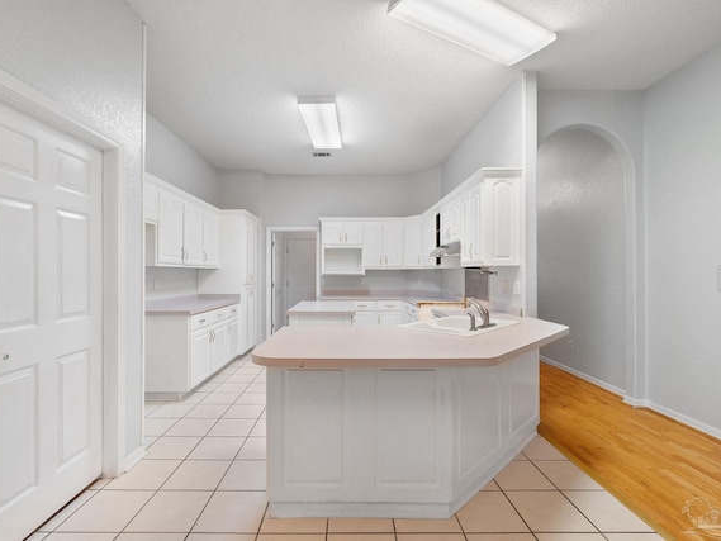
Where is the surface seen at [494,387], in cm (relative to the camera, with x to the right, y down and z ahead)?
(78, 68, 218)

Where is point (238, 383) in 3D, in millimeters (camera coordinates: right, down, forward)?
(-1379, 1273, 4107)

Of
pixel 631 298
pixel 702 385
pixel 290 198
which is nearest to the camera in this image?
pixel 702 385

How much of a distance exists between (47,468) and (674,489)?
336cm

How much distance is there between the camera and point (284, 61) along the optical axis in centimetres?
291

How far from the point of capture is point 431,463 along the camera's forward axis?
183cm

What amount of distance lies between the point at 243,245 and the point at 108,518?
3775 millimetres

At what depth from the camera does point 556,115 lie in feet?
11.2

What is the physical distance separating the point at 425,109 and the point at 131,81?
8.78 feet

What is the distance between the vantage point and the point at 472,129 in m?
4.41

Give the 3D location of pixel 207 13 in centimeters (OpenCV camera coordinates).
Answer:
(-100, -167, 236)

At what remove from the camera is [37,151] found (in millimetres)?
1691

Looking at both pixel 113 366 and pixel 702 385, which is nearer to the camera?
pixel 113 366

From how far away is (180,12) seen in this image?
7.67 feet

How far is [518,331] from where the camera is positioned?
2.34 metres

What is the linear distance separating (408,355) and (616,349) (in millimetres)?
3140

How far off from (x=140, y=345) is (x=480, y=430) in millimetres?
2210

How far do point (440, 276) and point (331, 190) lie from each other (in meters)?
2.33

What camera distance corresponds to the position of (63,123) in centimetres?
178

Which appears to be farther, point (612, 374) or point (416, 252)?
point (416, 252)

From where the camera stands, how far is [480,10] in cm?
232

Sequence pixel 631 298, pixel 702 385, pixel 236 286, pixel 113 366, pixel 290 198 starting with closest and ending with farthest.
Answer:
pixel 113 366 < pixel 702 385 < pixel 631 298 < pixel 236 286 < pixel 290 198

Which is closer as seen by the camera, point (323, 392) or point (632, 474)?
point (323, 392)
